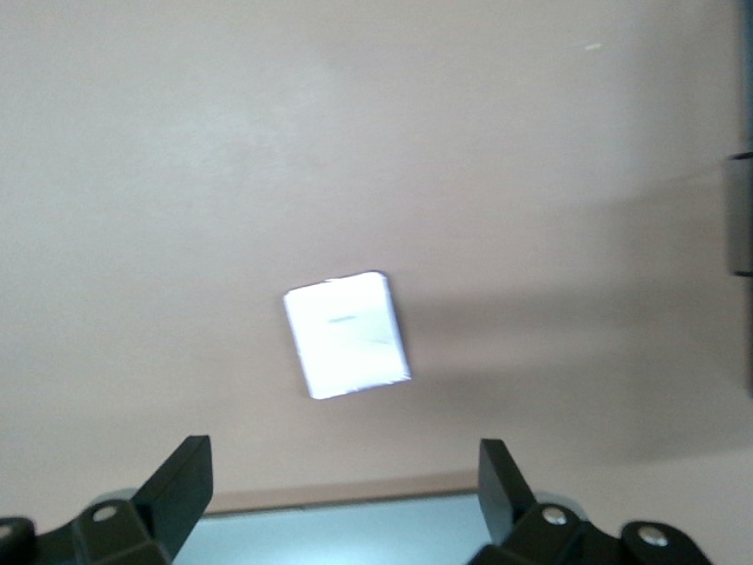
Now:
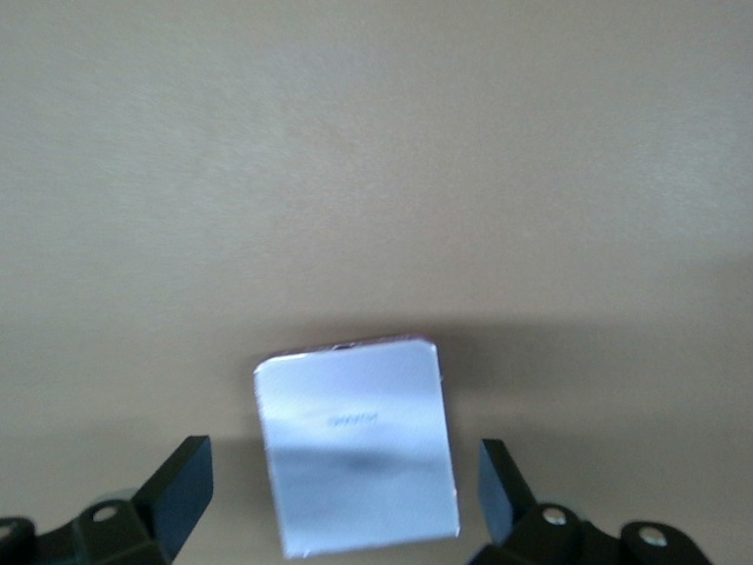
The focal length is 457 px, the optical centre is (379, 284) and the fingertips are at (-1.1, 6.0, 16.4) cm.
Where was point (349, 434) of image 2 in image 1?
[340, 328]
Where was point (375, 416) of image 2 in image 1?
[354, 317]
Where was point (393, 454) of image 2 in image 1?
[365, 337]
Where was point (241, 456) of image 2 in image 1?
[282, 349]
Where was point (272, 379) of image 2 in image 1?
[293, 302]
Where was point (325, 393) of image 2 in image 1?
[324, 307]
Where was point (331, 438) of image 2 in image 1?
[330, 332]
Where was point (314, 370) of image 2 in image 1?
[316, 294]
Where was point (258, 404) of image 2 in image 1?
[288, 316]
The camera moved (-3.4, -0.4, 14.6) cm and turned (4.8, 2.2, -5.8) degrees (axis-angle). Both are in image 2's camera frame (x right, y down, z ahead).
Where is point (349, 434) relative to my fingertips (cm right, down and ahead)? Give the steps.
Same point in image 1: (340, 328)
Lens distortion: small
With the camera's turn undone = (340, 328) rotated by (-4.8, -2.2, 5.8) degrees = (315, 362)
Parallax in y = 362 − 434 = -72 px
Pixels from centre = 362 − 284 = 78 px
Depth = (focal length × move down − pixels from centre × move ahead) ÷ parallax = (457 × (-0.4) − 78 × 14.6) ÷ (-72) = (-182.8 − 1138.8) ÷ (-72) = -1321.6 ÷ (-72) = 18.4 cm
Right of the camera = (x − centre x) × depth ÷ focal length = (349 − 379) × 18.4 ÷ 457 = -1.2 cm
Down from the camera = (y − centre y) × depth ÷ focal length = (434 − 284) × 18.4 ÷ 457 = 6.0 cm
Offset = (right, down, depth) − fingertips = (-1.2, 6.0, 18.4) − (-1.1, 6.0, 16.4) = (-0.1, 0.0, 2.0) cm
Would the fingertips close on that exact spot? no
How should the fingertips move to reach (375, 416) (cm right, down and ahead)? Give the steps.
Same point in image 1: (354, 317)
Lens distortion: small
With the camera's turn undone = (354, 317) rotated by (-4.8, -2.2, 5.8) degrees = (331, 352)
Parallax in y = 352 − 416 = -64 px
Pixels from centre = 352 − 284 = 68 px
Depth = (focal length × move down − pixels from centre × move ahead) ÷ parallax = (457 × (-0.4) − 68 × 14.6) ÷ (-64) = (-182.8 − 992.8) ÷ (-64) = -1175.6 ÷ (-64) = 18.4 cm
Right of the camera = (x − centre x) × depth ÷ focal length = (375 − 379) × 18.4 ÷ 457 = -0.2 cm
Down from the camera = (y − centre y) × depth ÷ focal length = (416 − 284) × 18.4 ÷ 457 = 5.3 cm
Offset = (right, down, depth) − fingertips = (-0.2, 5.3, 18.4) − (-1.1, 6.0, 16.4) = (0.9, -0.7, 2.0) cm
Would the fingertips close on that exact spot? no
